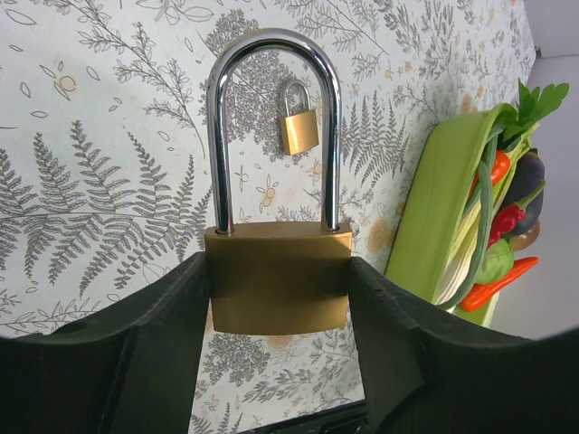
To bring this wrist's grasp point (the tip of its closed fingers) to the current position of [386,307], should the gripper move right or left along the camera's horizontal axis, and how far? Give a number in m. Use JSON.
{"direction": "right", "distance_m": 0.028}

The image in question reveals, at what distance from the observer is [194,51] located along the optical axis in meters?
0.225

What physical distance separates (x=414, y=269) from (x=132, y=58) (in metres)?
0.371

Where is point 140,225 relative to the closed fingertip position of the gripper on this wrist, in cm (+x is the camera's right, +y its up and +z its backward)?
(-9.0, 1.5, -7.9)

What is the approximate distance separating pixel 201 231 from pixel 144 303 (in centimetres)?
17.2

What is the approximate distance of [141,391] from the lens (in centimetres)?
7.2

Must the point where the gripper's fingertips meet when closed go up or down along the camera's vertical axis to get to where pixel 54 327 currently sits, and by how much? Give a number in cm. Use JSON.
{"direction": "down", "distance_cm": 4.6}

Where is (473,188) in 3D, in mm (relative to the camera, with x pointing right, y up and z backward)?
(226, 38, -417)

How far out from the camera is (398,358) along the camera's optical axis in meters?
0.078

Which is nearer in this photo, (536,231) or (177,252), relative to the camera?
(177,252)

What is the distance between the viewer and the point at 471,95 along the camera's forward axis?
0.541m

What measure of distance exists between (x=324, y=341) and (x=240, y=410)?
12.5cm

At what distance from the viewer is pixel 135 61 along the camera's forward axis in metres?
0.203

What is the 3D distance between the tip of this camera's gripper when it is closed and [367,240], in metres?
0.298

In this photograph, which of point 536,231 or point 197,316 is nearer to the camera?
point 197,316

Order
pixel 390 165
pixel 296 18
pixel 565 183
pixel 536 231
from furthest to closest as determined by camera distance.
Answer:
1. pixel 565 183
2. pixel 536 231
3. pixel 390 165
4. pixel 296 18

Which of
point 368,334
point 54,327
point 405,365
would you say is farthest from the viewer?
point 54,327

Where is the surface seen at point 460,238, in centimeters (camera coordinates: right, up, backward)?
(23.8, -2.4, -47.0)

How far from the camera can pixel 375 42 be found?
1.146 feet

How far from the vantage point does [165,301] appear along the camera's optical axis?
0.304ft

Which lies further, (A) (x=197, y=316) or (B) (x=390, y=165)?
(B) (x=390, y=165)

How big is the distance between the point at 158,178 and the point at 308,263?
13.7 centimetres

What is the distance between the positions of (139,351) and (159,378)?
0.053ft

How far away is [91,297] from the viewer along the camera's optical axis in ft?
0.715

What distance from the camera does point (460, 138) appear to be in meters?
0.421

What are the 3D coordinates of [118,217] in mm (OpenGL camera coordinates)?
(-101, 2, -217)
